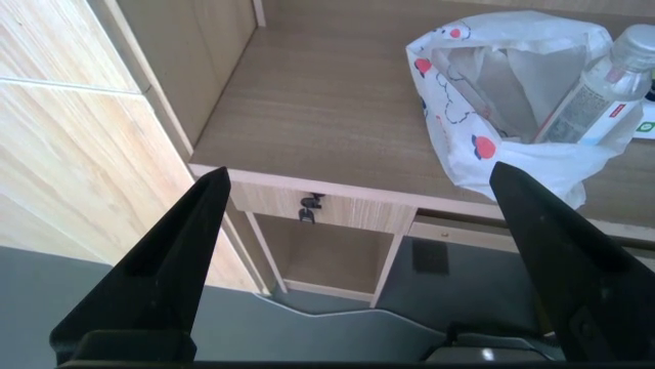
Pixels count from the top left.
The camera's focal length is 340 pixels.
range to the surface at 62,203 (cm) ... 67
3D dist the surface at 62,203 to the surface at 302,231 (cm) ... 60
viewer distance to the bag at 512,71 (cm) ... 55
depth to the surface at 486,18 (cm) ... 48
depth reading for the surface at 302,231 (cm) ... 106
